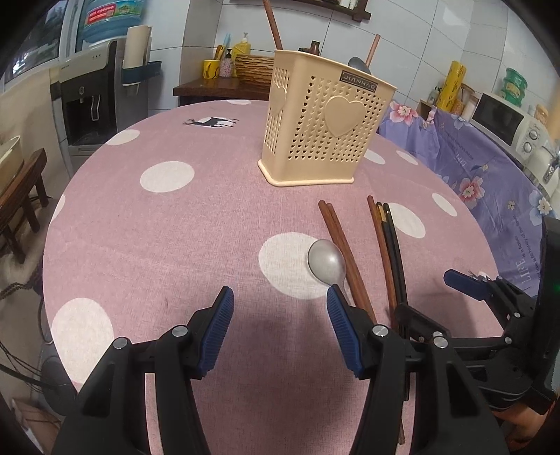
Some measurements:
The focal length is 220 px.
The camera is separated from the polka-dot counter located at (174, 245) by 0.166 meters.
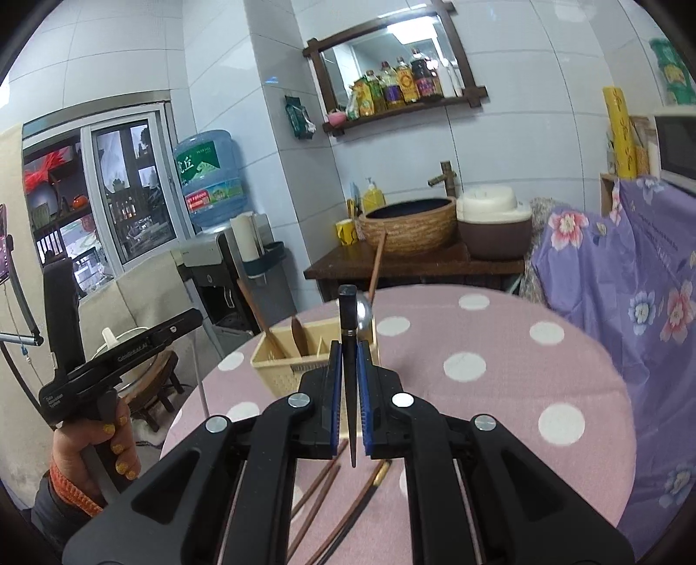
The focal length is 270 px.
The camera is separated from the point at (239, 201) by 0.995 meters.
